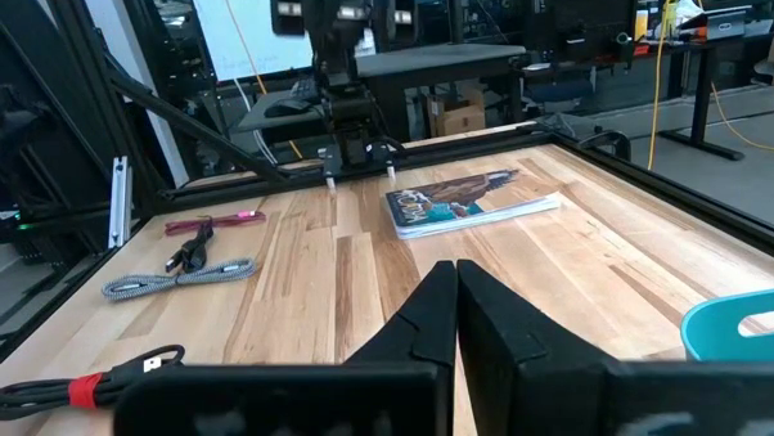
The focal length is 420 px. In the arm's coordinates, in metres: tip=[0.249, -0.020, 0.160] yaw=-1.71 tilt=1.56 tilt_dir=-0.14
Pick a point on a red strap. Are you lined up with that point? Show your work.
Red strap: pixel (81, 385)
Spot straight below the gripper: below the image
Gap right in the image ≈ -0.280 m
Gap up in the image ≈ 0.141 m
Image right, in the arm's axes = (cos(yaw), sin(yaw)) = (cos(-1.71), sin(-1.71)) = (-0.139, -0.990)
Image up, in the arm's axes = (-sin(yaw), cos(yaw)) = (0.990, -0.139)
Move = gap right × image right + gap up × image up = -0.280 × (-0.139, -0.990) + 0.141 × (0.990, -0.139) = (0.179, 0.258) m
Goal = tip + move = (0.249, -0.020) + (0.179, 0.258) = (0.428, 0.238) m
Length of the move = √(0.179² + 0.258²) = 0.314 m
Lined up (within 0.02 m)? 0.314 ≥ 0.02, so no
